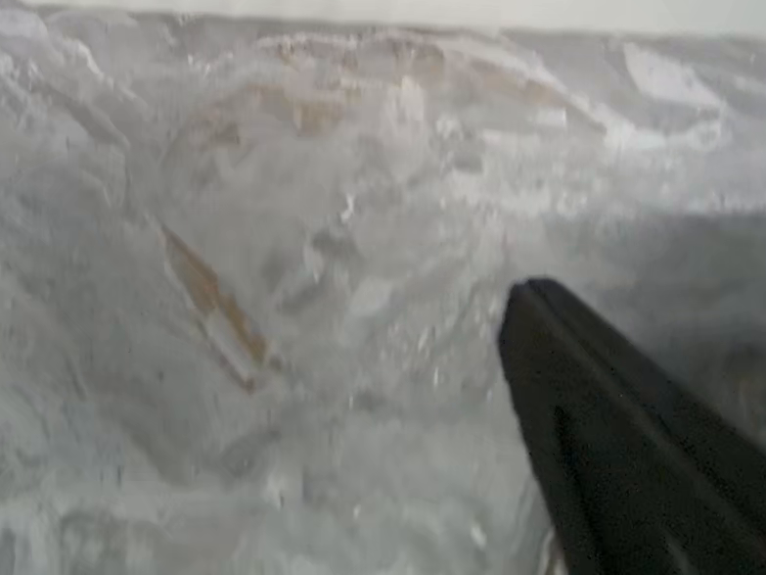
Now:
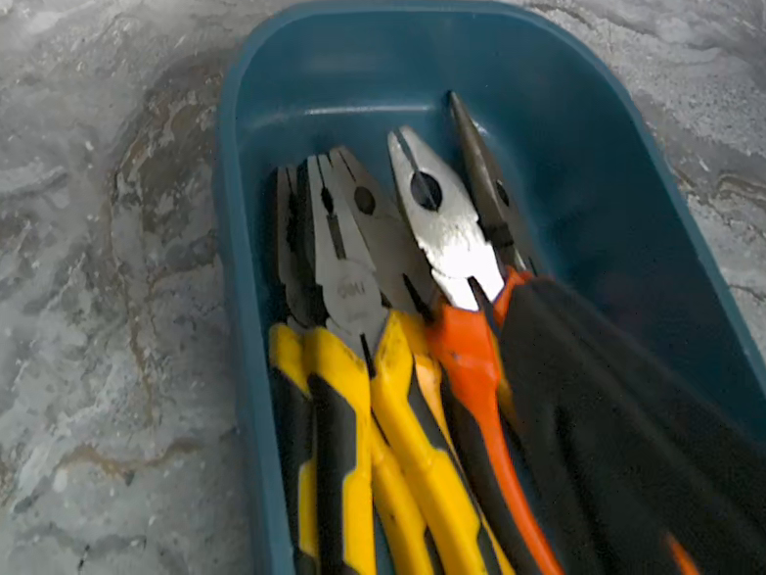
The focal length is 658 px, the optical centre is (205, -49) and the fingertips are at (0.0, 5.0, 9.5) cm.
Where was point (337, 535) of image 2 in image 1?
out of view
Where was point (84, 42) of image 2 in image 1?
[436, 334]
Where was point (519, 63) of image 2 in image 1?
out of view
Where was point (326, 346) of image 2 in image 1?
out of view
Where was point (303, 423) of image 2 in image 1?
out of view
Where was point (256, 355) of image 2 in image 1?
out of view
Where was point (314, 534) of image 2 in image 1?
out of view
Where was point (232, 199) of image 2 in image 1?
out of view
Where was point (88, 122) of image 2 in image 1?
[468, 490]
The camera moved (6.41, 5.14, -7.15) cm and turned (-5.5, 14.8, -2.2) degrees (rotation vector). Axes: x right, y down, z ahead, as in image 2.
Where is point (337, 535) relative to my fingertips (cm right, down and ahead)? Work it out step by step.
In image 1: out of view, so can't triangulate
Depth by eye: about 18.2 cm
Right of the camera: about 3.7 cm
Down from the camera: about 15.2 cm
From the fingertips = (right, down, depth) - fingertips = (3.7, 15.2, 18.2) - (0.0, 5.0, 9.5) = (3.7, 10.2, 8.7) cm
Between the fingers? no
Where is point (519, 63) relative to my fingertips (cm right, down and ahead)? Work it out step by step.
In image 1: out of view, so can't triangulate
Depth by eye: about 27.1 cm
Right of the camera: about 13.0 cm
Down from the camera: about 4.3 cm
From the fingertips = (right, down, depth) - fingertips = (13.0, 4.3, 27.1) - (0.0, 5.0, 9.5) = (13.0, -0.7, 17.6) cm
Between the fingers? no
